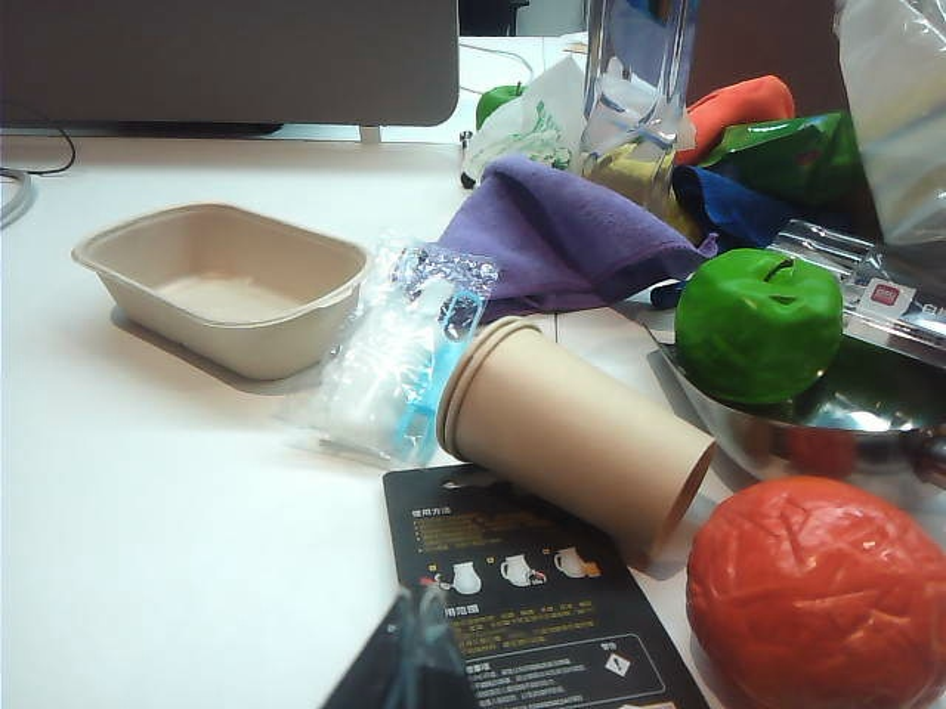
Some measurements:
<question>is the robot's gripper to the right of the green apple at (756, 321)? Answer yes or no.</question>
<answer>No</answer>
<question>The green apple at (756, 321) is the goal: which vertical direction on screen gets the tipped cup at (586, 435) there?</question>
<answer>up</answer>
<question>So in this frame, is the tipped cup at (586, 435) off to the left or the right of the gripper?</question>
<answer>right</answer>
<question>Toward which side of the frame must the tipped cup at (586, 435) be moved to get to the ball at (819, 590)? Say left or right.</question>
<answer>right</answer>
